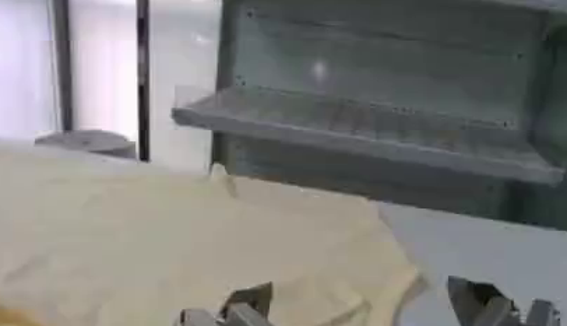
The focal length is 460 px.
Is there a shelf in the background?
Yes, there is a grey shelf in the background.
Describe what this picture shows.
A pale yellow piece of clothing lies spread on a white table, with dark gripper tips at the bottom edge and a grey shelf unit behind.
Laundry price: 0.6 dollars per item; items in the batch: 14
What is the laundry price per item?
0.6 dollars per item
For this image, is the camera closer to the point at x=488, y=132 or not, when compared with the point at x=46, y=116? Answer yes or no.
yes
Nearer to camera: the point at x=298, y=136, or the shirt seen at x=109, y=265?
the shirt seen at x=109, y=265
